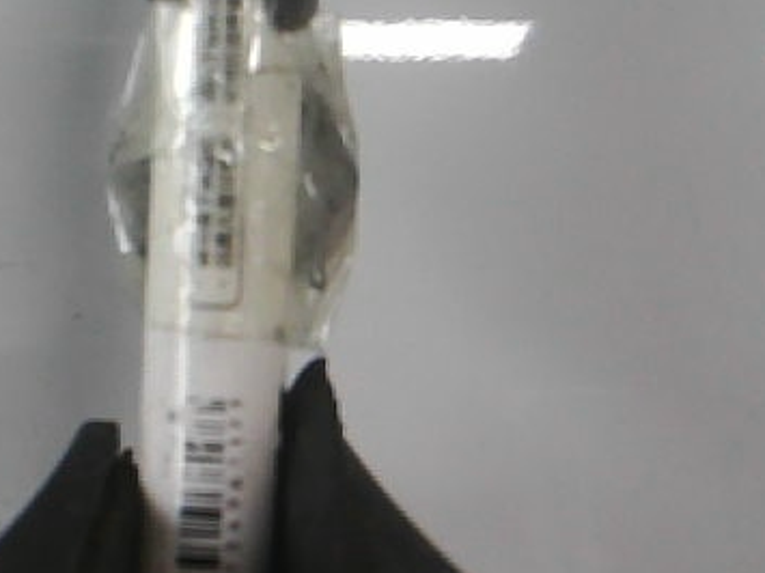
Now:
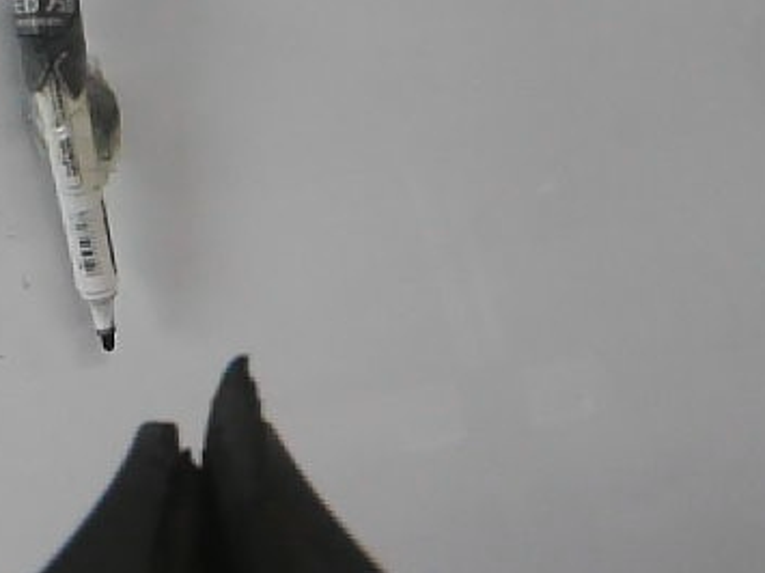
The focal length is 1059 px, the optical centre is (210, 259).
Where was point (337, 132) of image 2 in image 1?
[720, 409]
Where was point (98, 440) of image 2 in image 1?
out of view
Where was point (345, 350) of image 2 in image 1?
out of view
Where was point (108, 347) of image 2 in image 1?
out of view
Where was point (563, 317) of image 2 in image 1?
out of view
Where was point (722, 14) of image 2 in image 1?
out of view
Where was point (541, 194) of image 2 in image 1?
out of view
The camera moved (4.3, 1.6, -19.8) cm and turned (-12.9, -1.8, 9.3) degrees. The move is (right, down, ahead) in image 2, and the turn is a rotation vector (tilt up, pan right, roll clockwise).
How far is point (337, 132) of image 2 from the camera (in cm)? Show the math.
Same point in image 1: (720, 409)
Lens distortion: small
With the camera's turn undone = (720, 409) rotated by (12.9, 1.8, -9.3) degrees = (761, 82)
Disparity in x = 761 − 337 = 424 px
Pixels from centre = 761 − 210 = 551 px
Depth = (focal length × move right − pixels from centre × move ahead) / disparity = (1059 × 4.3 − 551 × (-19.8)) / 424 = (4553.7 − (-10909.8)) / 424 = 15463.5 / 424 = 36.5 cm
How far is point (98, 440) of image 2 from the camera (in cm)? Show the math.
Same point in image 1: out of view, so can't triangulate
Depth ≈ 39.9 cm
